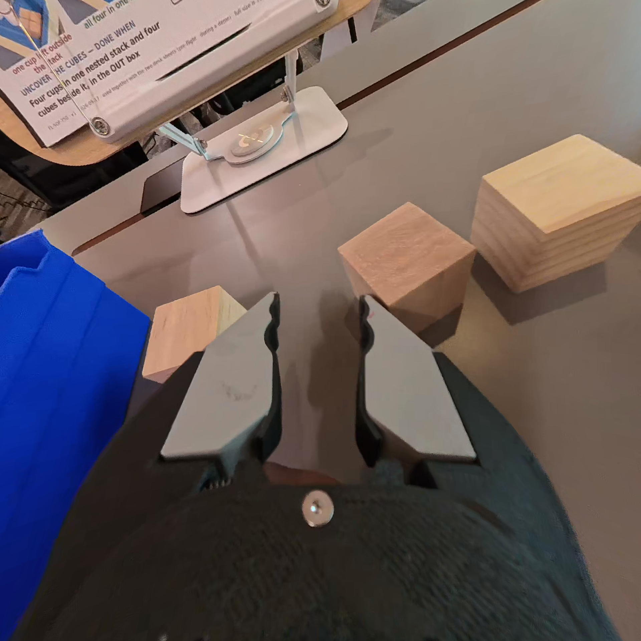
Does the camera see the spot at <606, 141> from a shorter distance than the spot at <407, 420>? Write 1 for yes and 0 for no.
0
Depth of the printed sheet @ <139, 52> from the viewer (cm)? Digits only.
19.9
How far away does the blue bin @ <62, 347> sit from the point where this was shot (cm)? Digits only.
17.6
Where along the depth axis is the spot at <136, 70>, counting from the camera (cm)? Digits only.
20.3
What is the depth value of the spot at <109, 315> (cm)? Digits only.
21.5
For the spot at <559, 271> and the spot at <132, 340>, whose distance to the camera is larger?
spot at <132, 340>
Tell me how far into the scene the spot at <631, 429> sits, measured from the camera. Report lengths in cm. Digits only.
11.8
